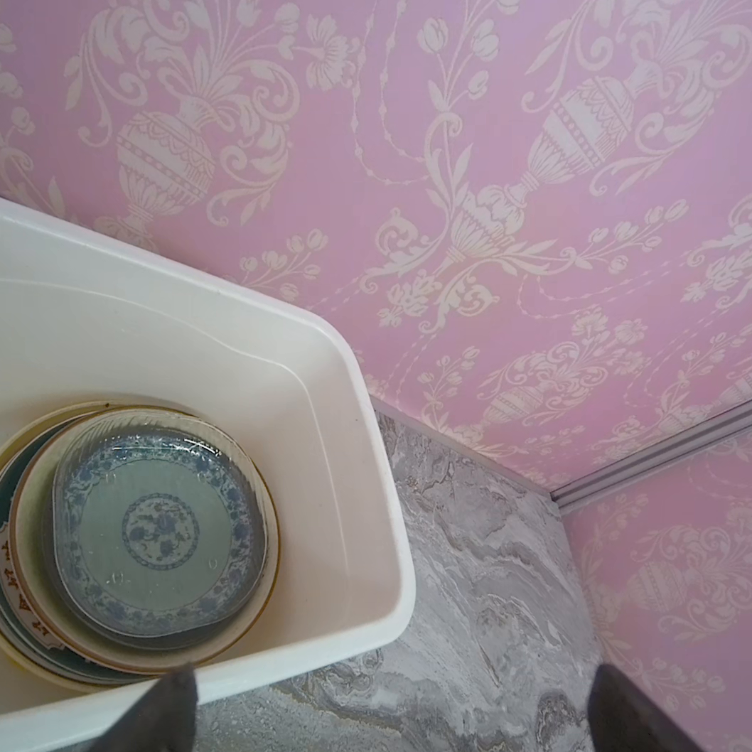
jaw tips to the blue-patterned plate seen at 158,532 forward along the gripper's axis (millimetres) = 216
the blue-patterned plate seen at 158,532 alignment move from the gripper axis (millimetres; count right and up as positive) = -166, -136
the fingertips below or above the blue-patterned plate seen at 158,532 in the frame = below
